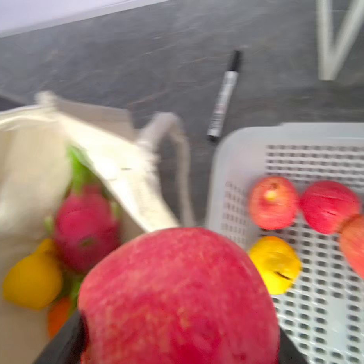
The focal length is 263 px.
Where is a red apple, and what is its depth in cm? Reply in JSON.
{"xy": [179, 289], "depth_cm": 7.2}
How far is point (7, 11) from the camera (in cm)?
58.8
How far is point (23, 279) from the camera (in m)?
0.312
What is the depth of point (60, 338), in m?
0.075
